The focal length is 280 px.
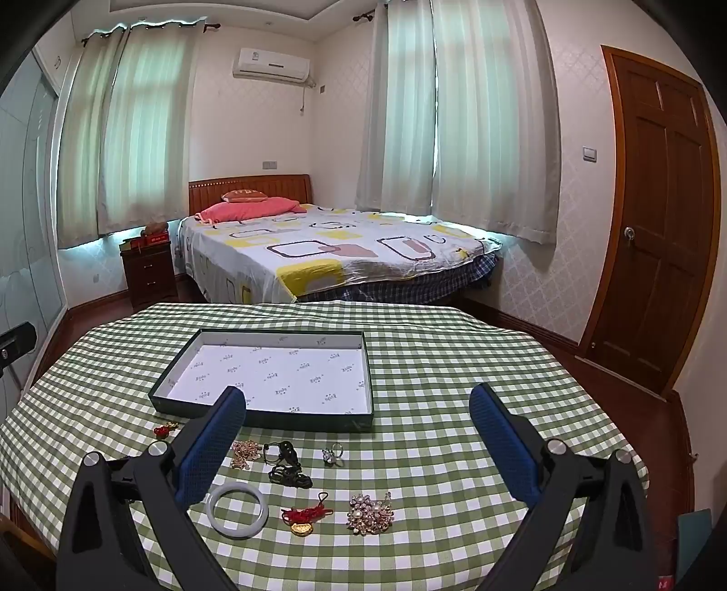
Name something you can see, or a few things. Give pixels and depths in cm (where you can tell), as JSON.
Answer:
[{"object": "white jade bangle", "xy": [236, 508]}, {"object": "red-cord gold charm", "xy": [304, 518]}, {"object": "ring", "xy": [331, 454]}, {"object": "black cord necklace", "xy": [286, 468]}, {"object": "wooden door", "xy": [658, 218]}, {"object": "flower brooch", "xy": [368, 513], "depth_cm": 23.0}]

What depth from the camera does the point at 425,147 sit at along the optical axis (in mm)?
1680

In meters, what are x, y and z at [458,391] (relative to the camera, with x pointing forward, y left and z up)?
(0.416, -0.165, -0.127)

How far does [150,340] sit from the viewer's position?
0.506 m

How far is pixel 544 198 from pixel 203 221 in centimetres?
240.6

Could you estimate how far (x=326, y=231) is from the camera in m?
1.372

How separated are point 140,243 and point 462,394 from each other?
93.64 inches

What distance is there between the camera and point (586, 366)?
126.3cm

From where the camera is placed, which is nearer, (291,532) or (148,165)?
(291,532)

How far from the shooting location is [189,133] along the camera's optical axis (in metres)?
1.761

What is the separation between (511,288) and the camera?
1598 mm

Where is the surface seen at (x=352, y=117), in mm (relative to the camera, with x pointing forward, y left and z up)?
(2168, 28, 1838)

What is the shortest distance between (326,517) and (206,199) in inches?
106.37

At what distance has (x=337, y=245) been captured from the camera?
1.064 metres

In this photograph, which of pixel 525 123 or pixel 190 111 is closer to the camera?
pixel 525 123

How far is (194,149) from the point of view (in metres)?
1.961

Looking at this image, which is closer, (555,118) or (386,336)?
(386,336)

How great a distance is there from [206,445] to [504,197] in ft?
5.859
